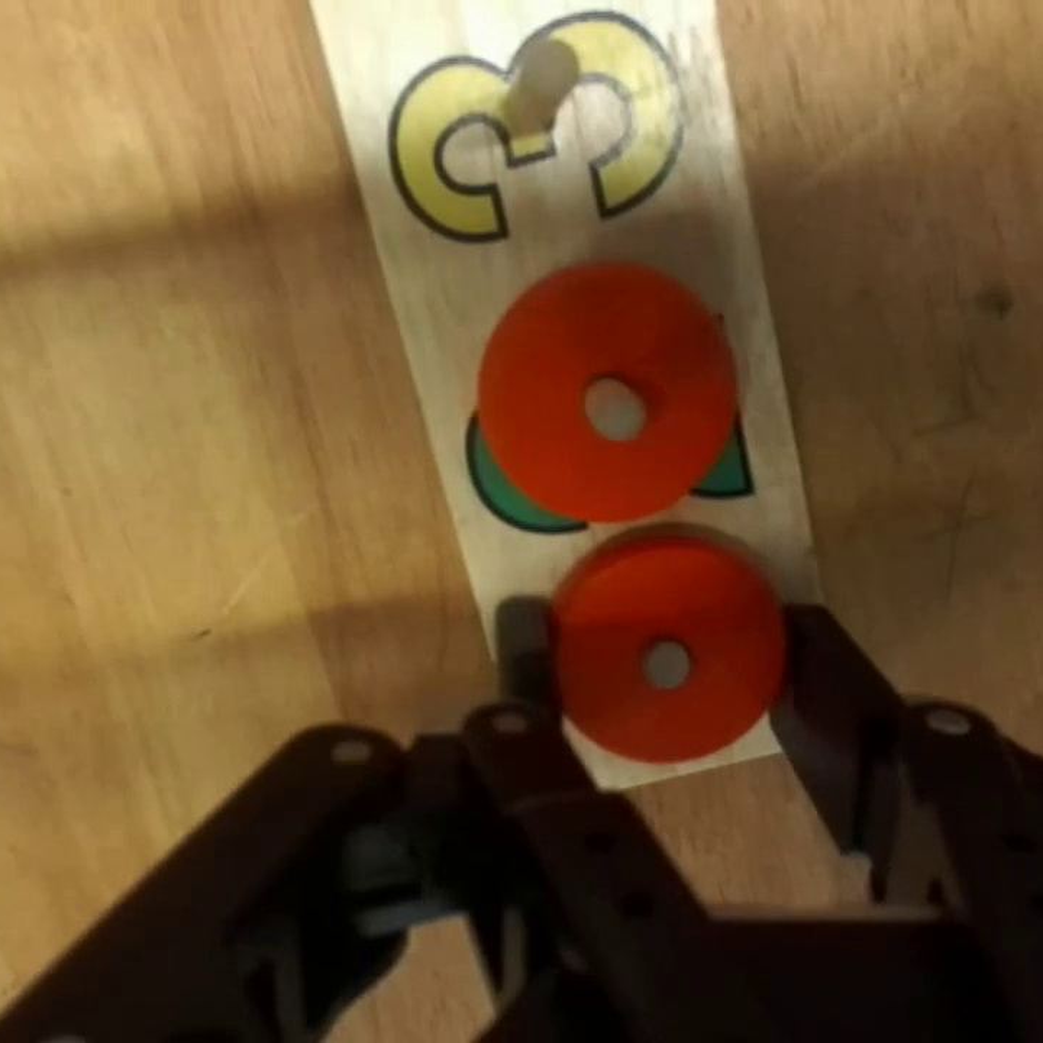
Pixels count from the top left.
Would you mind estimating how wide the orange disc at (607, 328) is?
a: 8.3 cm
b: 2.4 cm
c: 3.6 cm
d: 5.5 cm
c: 3.6 cm

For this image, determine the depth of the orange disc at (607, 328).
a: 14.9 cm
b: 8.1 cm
a: 14.9 cm

